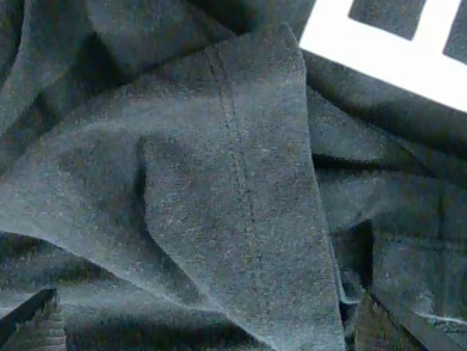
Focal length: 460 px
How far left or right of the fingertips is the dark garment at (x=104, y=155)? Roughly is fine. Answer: left 3 cm
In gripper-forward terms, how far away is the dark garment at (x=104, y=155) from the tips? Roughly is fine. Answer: approximately 4 cm
